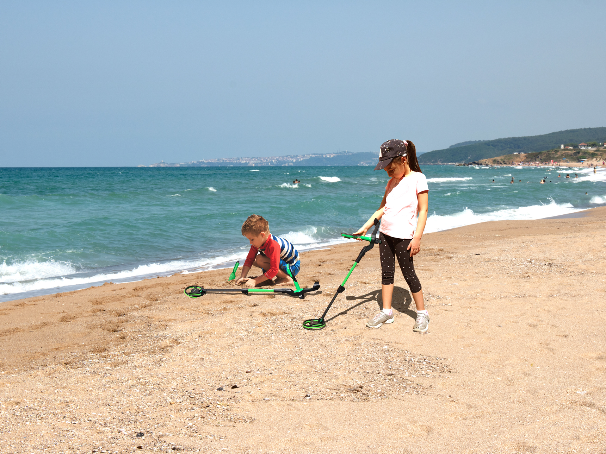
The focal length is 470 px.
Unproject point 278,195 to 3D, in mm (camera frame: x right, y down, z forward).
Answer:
(-1562, -2036, 30086)

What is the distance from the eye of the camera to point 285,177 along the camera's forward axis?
2544 inches

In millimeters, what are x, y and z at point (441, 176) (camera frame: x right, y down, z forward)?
(19799, -7171, 66670)

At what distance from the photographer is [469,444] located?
2640 mm

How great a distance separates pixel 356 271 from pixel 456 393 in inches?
155

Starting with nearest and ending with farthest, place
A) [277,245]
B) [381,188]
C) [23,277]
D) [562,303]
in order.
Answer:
1. [562,303]
2. [277,245]
3. [23,277]
4. [381,188]

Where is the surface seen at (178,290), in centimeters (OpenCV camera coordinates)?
(-178, 90, 663)

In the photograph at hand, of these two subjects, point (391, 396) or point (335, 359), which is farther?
point (335, 359)

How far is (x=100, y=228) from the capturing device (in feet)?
44.4

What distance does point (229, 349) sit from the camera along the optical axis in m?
4.08

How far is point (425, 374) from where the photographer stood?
140 inches

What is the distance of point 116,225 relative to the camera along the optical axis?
1438 centimetres

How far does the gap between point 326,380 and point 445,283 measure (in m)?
2.90

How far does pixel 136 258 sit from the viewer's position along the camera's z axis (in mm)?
10410

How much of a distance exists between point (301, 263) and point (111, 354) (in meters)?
4.91

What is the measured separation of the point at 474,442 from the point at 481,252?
19.6ft

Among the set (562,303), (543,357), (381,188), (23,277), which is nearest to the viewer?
(543,357)

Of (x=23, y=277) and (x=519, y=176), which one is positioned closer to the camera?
(x=23, y=277)

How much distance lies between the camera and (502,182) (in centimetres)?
4676

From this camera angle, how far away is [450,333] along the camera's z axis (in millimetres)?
4328

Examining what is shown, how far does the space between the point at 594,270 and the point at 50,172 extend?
86210mm

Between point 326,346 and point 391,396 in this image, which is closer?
point 391,396

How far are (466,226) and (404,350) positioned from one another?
11910 millimetres
